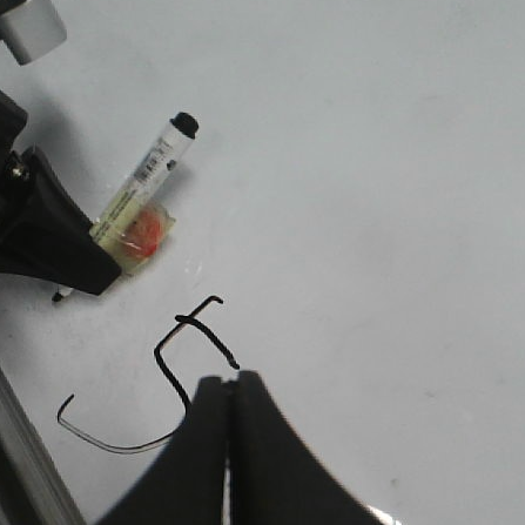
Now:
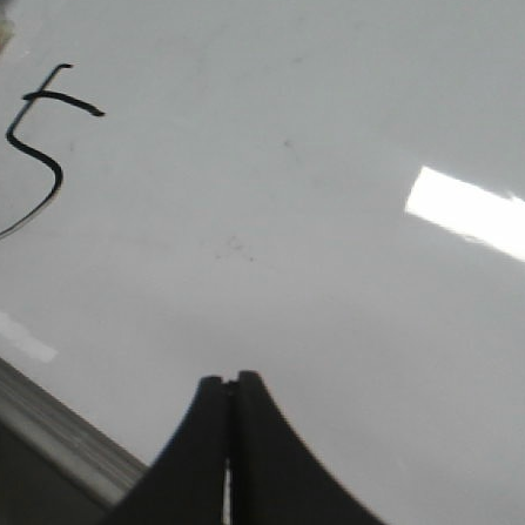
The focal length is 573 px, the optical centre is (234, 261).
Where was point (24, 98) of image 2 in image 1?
[175, 317]
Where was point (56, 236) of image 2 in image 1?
hidden
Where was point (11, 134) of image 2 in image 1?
[158, 351]
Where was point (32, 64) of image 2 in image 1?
[190, 283]
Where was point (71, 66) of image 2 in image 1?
[221, 301]
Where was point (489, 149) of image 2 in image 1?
out of view
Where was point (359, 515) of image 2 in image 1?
on the gripper
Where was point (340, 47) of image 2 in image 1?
[477, 402]
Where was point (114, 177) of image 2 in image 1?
hidden
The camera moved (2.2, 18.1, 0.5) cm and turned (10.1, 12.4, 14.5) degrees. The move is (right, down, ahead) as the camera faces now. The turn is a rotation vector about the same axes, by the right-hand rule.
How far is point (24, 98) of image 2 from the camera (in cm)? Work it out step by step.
Match in image 1: (175, 317)
Lens distortion: small
Corrected for the turn = (175, 317) rotated by (-10.1, -12.4, -14.5) degrees = (72, 457)
Parallax in y = 457 − 98 = 359 px
Pixels from centre = 457 − 261 = 196 px
Depth = (focal length × move down − pixels from centre × move ahead) / parallax = (573 × 18.1 − 196 × 0.5) / 359 = (10371.3 − 98) / 359 = 10273.3 / 359 = 28.6 cm
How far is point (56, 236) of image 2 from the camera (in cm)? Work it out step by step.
Match in image 1: hidden, so can't triangulate
Depth ≈ 25.8 cm
